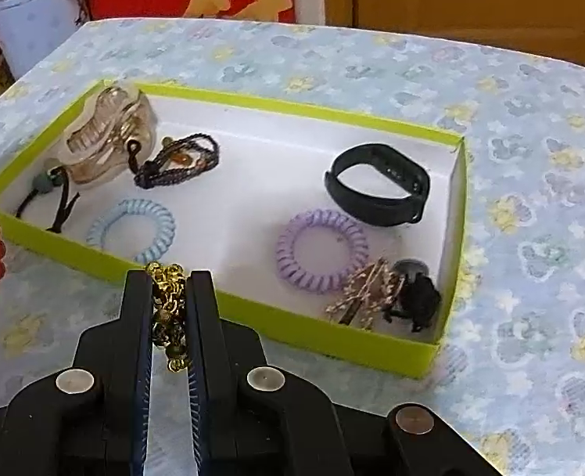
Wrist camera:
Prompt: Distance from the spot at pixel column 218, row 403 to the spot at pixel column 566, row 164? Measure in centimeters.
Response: 33.5 centimetres

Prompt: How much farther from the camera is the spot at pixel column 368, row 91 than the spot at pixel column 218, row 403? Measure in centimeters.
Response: by 30.0 centimetres

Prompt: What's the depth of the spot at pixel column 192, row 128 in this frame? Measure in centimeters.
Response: Roughly 34.6 centimetres.

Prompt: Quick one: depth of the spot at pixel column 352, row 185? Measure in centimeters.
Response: I'd estimate 30.6 centimetres.

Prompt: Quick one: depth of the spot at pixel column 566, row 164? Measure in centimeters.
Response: Somewhere near 32.0 centimetres.

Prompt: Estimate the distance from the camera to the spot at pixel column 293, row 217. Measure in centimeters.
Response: I'd estimate 28.2 centimetres.

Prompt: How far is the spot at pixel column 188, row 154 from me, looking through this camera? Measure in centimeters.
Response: Looks like 32.3 centimetres.

